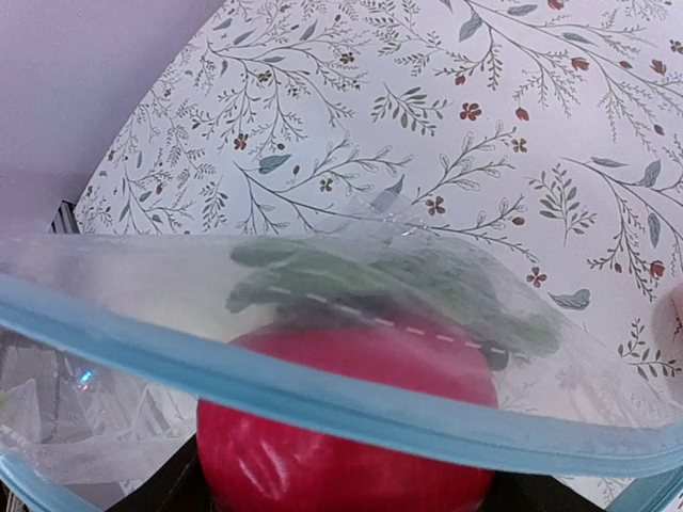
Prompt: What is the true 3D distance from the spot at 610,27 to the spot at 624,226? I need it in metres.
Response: 0.182

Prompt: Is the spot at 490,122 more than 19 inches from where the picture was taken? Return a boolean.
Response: False

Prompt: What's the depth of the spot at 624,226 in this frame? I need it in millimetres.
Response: 189

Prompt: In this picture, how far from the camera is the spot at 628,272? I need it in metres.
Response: 0.183

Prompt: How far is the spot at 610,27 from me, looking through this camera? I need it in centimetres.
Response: 20.9

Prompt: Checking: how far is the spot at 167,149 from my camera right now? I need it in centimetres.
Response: 37.2

